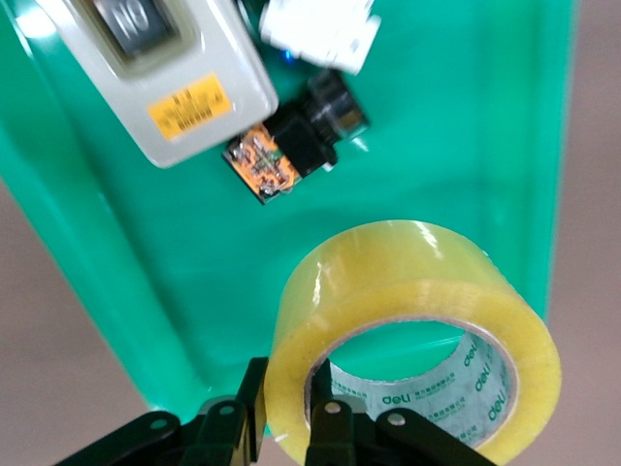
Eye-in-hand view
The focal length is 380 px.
Please compare the point at (392, 428) and the green tray at pixel (127, 292) and say which is nearer to the camera. Return JSON.
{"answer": "point at (392, 428)"}
Range to the tape at pixel (417, 282)? In cm, please. Return JSON.
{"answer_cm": 11.4}
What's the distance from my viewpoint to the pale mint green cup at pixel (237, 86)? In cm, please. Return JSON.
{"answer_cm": null}
